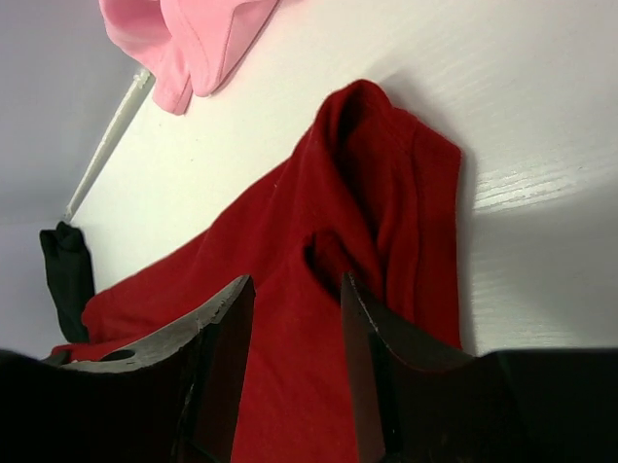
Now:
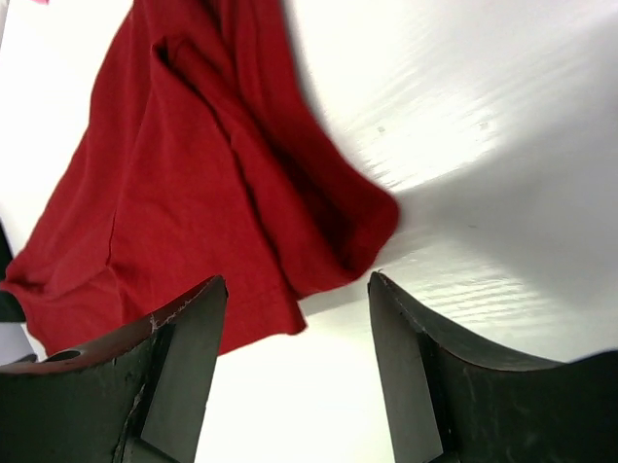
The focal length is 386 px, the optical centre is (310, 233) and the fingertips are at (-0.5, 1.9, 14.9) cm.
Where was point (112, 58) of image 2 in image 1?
[243, 203]
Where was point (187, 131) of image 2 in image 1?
[315, 324]
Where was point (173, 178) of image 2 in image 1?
[287, 343]
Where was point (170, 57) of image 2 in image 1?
[316, 255]
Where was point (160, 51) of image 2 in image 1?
[307, 250]
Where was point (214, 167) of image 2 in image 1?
[334, 360]
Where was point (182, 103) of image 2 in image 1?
[318, 304]
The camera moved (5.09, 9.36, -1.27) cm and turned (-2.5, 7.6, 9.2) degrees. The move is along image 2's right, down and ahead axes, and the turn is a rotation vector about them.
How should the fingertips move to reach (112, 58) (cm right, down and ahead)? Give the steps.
Match in image 1: (243, 203)
Lens distortion: small
Corrected for the turn = (243, 203) rotated by (2.5, -7.6, -9.2) degrees = (183, 200)
Parallax in y = 200 - 58 = 142 px
Pixels from centre = 200 - 233 = -33 px
Depth = (focal length × move down - pixels from centre × move ahead) / parallax = (386 × 9.36 - (-33) × (-1.27)) / 142 = (3612.96 - 41.91) / 142 = 3571.05 / 142 = 25.1 cm
Right of the camera ≈ -13.1 cm
Down from the camera ≈ -11.5 cm
From the fingertips = (right, down, depth) - fingertips = (-13.1, -11.5, 25.1) - (-0.5, 1.9, 14.9) = (-12.6, -13.4, 10.2) cm
Between the fingers? no
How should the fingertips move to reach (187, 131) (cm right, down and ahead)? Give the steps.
Match in image 1: (315, 324)
Lens distortion: small
Corrected for the turn = (315, 324) rotated by (2.5, -7.6, -9.2) degrees = (277, 309)
Parallax in y = 309 - 131 = 178 px
Pixels from centre = 309 - 233 = 76 px
Depth = (focal length × move down - pixels from centre × move ahead) / parallax = (386 × 9.36 - 76 × (-1.27)) / 178 = (3612.96 - (-96.52)) / 178 = 3709.48 / 178 = 20.8 cm
Right of the camera = (x - centre x) × depth / focal length = (187 - 310) × 20.8 / 386 = -6.6 cm
Down from the camera = (y - centre y) × depth / focal length = (131 - 233) × 20.8 / 386 = -5.5 cm
From the fingertips = (right, down, depth) - fingertips = (-6.6, -5.5, 20.8) - (-0.5, 1.9, 14.9) = (-6.1, -7.4, 5.9) cm
Between the fingers? no
